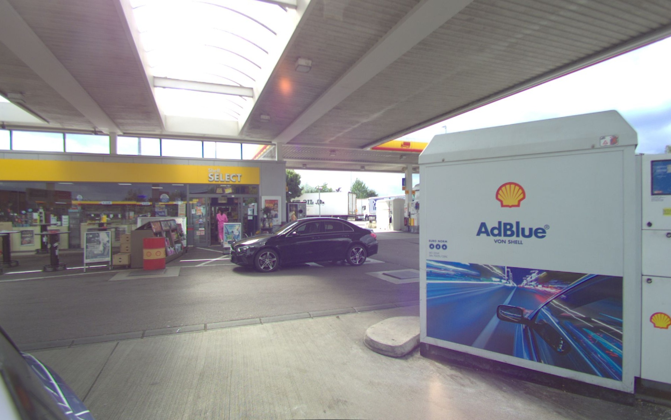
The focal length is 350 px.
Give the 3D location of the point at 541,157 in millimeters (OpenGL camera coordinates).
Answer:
(1831, 432, -3024)

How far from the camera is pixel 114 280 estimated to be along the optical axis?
27.9 ft

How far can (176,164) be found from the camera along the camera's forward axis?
1565 centimetres

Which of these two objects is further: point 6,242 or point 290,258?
point 6,242

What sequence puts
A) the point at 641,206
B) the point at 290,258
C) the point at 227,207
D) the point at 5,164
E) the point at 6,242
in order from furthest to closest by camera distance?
the point at 227,207
the point at 5,164
the point at 6,242
the point at 290,258
the point at 641,206

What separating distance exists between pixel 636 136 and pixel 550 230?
0.90 metres

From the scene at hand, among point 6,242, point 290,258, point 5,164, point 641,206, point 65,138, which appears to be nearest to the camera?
point 641,206

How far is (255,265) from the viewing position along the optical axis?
30.8 ft

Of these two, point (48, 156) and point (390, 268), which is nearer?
point (390, 268)

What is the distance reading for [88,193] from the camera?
19.1 meters

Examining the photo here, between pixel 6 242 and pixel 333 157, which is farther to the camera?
pixel 333 157

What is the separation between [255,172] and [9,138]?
9.60 metres

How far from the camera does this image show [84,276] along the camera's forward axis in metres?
9.32

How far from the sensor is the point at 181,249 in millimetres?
13150

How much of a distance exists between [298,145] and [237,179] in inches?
145

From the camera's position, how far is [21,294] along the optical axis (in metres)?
7.23

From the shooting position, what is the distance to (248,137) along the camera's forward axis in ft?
53.3

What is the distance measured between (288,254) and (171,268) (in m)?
3.69

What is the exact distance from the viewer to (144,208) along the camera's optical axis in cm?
2228

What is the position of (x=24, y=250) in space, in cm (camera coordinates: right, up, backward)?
(-1203, -160, -1370)

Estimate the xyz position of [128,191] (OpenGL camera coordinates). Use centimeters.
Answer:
(-1273, 107, -2202)

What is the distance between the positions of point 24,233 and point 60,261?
3155 millimetres

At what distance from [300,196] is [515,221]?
4297cm
